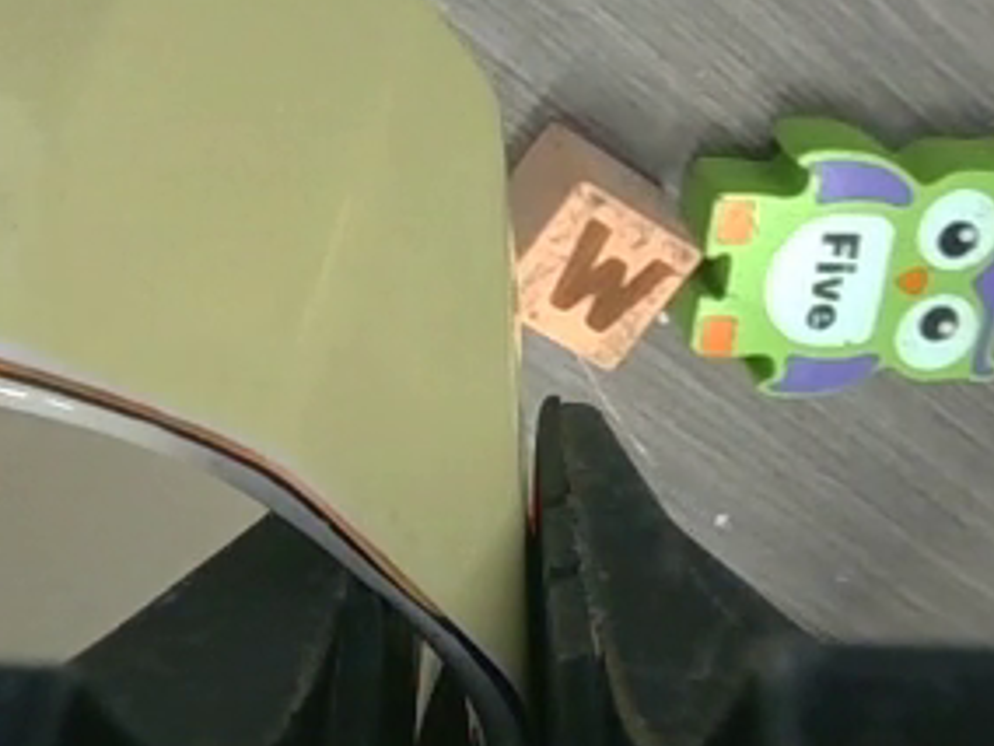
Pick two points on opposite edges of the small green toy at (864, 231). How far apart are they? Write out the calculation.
True size ≈ 5.2 cm
Opposite edges: (860, 379), (867, 133)
Size in the image = sqrt((867 - 860)^2 + (379 - 133)^2) = 246 px
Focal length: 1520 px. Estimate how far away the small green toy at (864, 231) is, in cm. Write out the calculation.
Depth = focal length * true size / size in the image = 1520 * 5.2 / 246 = 32.1 cm
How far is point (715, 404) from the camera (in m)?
0.332
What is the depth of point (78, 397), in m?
0.084
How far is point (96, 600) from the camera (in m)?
0.147
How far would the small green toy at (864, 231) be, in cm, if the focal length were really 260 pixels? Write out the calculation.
Depth = focal length * true size / size in the image = 260 * 5.2 / 246 = 5.5 cm
